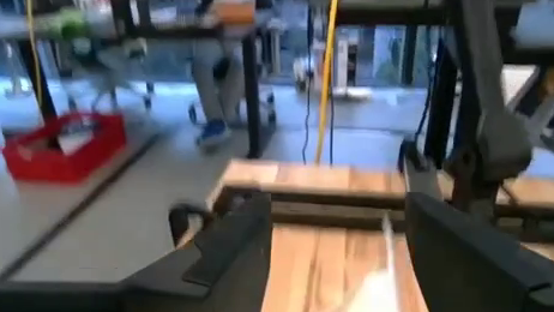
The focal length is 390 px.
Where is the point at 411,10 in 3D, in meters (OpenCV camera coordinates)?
(0.281, -0.303, 0.783)

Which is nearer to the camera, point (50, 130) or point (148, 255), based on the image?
point (148, 255)

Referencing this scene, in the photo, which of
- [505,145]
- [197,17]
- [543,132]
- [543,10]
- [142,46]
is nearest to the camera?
[505,145]

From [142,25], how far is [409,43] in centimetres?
213.1

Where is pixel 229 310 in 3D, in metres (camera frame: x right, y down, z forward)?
(-0.008, 0.026, 0.068)

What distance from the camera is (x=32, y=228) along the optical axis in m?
1.760

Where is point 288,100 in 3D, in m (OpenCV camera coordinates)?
(0.092, -0.436, 3.016)

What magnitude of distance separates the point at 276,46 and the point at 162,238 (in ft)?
6.299

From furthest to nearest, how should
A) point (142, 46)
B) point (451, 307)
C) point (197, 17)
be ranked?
point (142, 46) > point (197, 17) > point (451, 307)

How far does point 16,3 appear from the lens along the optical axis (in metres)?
3.041

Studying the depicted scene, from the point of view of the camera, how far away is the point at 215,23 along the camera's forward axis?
1.748m

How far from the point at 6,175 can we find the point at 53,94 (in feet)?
3.327

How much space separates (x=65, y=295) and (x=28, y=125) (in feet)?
10.561

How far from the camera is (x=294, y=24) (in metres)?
2.994

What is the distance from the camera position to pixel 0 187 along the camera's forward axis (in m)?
2.065

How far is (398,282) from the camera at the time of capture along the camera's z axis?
46.0 centimetres

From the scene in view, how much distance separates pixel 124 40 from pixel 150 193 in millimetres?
741

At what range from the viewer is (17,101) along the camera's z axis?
321.0cm

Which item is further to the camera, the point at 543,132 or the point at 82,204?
the point at 82,204

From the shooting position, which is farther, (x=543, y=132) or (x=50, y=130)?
(x=50, y=130)

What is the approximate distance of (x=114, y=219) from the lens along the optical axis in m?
1.800

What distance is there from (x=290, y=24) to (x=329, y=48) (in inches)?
92.11

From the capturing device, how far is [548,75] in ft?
4.253
